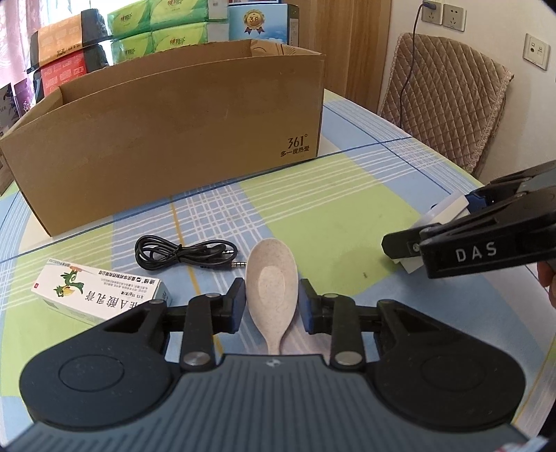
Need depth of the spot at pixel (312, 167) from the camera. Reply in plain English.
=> Maybe 29.9 cm.
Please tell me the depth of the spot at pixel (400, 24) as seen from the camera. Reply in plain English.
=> The spot at pixel (400, 24) sits about 65.1 cm away.
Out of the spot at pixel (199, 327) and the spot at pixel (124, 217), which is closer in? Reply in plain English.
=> The closer one is the spot at pixel (199, 327).
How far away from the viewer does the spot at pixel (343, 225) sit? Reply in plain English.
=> 23.0 cm, roughly.
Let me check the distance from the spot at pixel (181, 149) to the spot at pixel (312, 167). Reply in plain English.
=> Around 15.1 cm, point to point.
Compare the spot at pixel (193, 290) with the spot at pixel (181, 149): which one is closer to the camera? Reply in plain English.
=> The spot at pixel (193, 290) sits closer.
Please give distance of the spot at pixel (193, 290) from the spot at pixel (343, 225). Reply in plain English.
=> 14.0 cm
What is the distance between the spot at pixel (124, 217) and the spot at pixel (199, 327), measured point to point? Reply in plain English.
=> My estimate is 21.3 cm.
